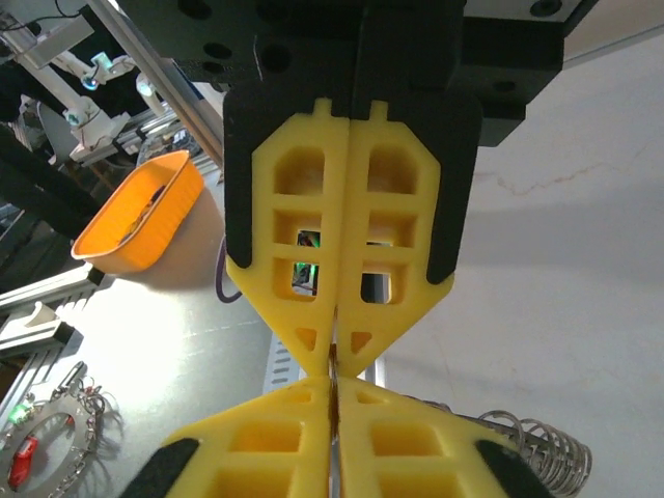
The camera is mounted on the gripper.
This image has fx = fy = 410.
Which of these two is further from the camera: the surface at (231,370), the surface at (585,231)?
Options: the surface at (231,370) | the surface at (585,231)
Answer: the surface at (231,370)
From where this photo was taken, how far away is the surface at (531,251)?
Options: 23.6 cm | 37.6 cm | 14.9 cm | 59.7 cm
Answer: 37.6 cm
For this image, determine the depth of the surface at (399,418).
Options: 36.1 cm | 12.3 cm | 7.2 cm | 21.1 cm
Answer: 7.2 cm
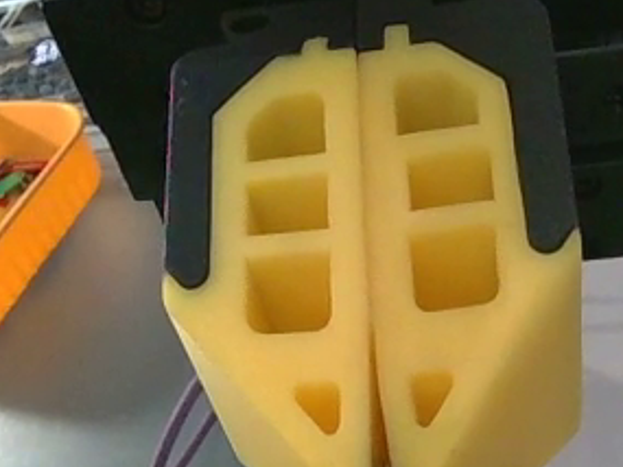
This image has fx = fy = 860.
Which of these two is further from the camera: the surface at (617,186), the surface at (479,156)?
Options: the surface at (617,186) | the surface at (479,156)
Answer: the surface at (617,186)
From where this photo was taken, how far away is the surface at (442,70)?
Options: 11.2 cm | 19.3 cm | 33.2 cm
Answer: 11.2 cm
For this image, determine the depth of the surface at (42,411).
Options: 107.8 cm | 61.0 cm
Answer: 61.0 cm
